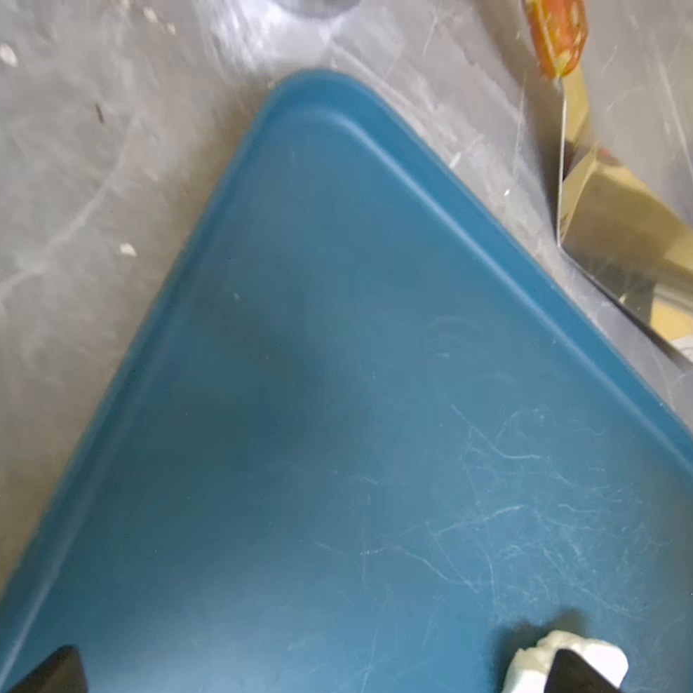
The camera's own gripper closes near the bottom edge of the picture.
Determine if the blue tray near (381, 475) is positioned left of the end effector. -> no
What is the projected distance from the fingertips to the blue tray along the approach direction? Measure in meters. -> Approximately 0.078 m.
